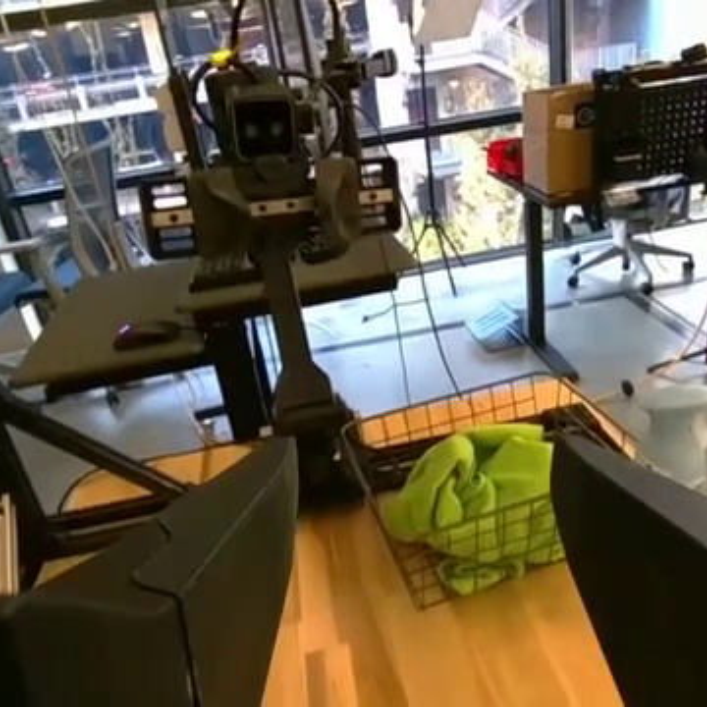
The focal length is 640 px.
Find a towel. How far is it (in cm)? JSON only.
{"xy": [464, 509], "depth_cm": 65.0}
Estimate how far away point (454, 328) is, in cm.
329.0
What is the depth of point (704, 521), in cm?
7.3
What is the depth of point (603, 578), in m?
0.087
